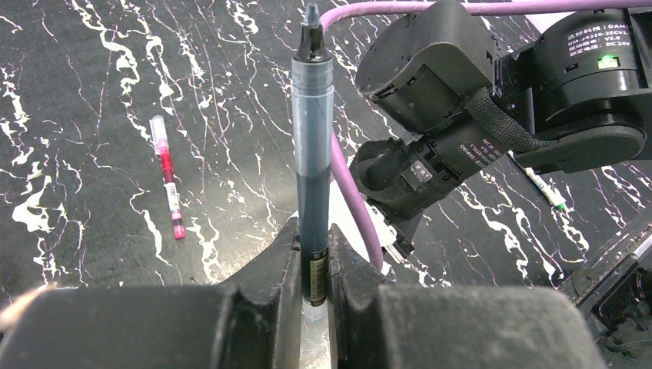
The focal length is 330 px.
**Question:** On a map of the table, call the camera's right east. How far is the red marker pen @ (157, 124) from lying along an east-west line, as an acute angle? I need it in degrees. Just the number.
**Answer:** 71

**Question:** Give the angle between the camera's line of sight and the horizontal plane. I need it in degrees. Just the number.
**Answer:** 62

